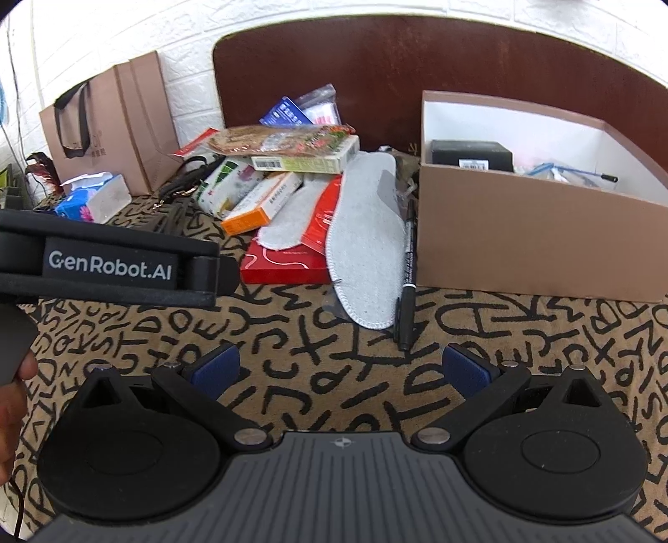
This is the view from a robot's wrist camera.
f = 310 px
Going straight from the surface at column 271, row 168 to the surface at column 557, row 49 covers 17.5 in.
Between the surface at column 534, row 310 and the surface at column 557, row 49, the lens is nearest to the surface at column 534, row 310.
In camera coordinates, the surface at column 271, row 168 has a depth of 14.2 in.
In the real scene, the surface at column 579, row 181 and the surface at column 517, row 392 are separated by 12.2 in, point to point.
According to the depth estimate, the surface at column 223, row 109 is 18.1 in from the camera.
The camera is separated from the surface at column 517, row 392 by 2.9 in.
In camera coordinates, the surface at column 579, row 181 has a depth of 10.1 in.
